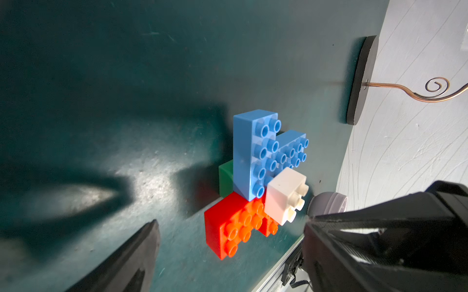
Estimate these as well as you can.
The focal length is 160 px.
| Up/down (gripper camera) from the gripper axis to the blue brick located at x=257, y=125 | up |
| the blue brick located at x=257, y=125 forward distance from tips along the gripper's axis | 42 mm |
| forward gap from fingertips along the gripper's axis to the green building block | 57 mm |
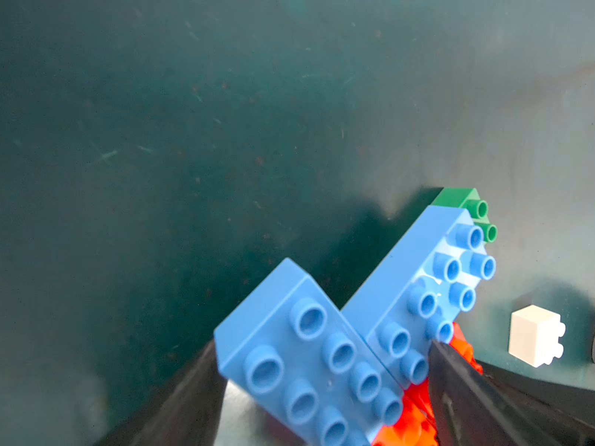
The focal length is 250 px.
| Up/down (gripper camera) from the gripper axis to the blue brick located at x=293, y=354 | up |
| the white square brick located at x=536, y=326 forward distance from tips along the gripper's axis | 66 mm |
| forward gap from fingertips along the gripper's axis to the green building block | 63 mm |
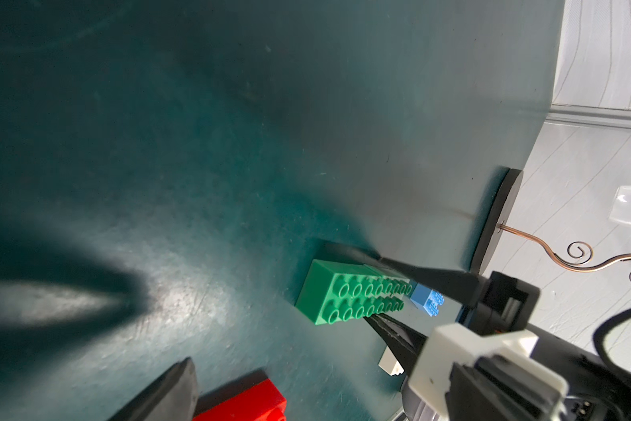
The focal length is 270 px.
| the green building block located at x=346, y=291 forward distance from tips along the gripper's axis | 65 mm |
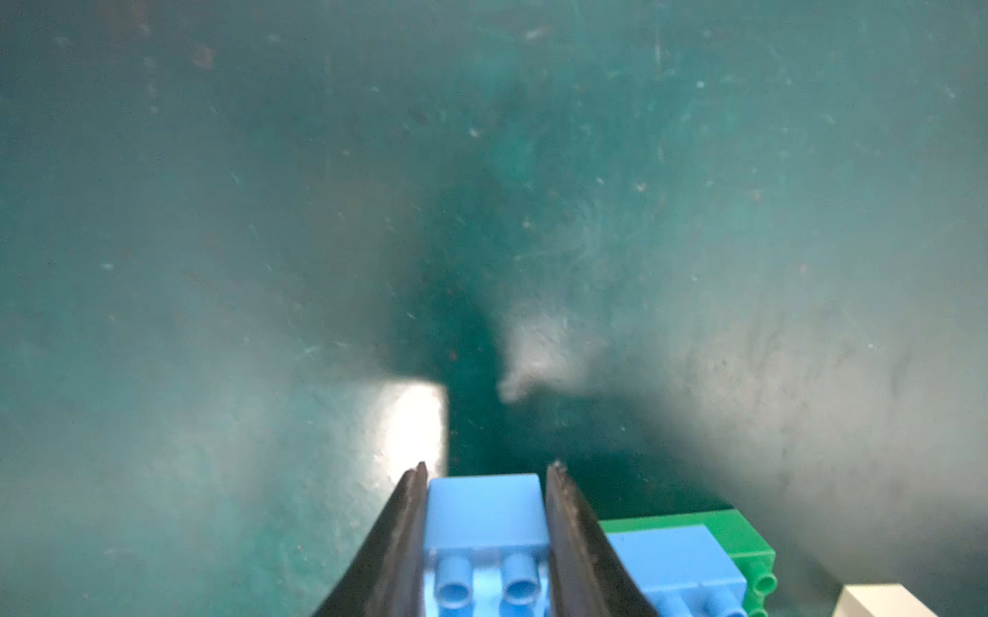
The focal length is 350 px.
| the green building block forward distance from tips along the gripper's axis | 12 mm |
